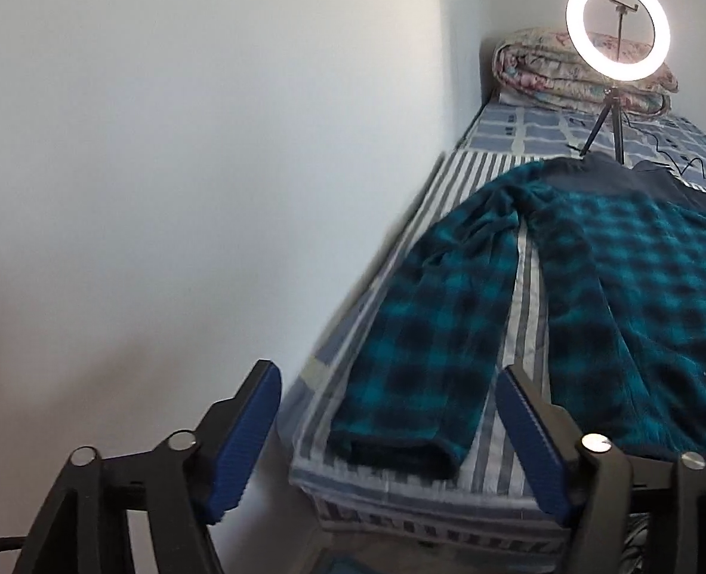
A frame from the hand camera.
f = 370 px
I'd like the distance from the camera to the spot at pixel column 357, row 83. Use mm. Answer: 383 mm.
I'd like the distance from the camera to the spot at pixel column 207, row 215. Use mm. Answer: 238 mm.
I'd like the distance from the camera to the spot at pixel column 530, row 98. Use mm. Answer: 1100 mm.
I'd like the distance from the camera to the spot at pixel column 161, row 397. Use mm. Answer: 222 mm.
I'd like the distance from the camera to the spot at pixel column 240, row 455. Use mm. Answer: 84 mm.
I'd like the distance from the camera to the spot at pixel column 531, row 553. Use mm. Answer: 266 mm.
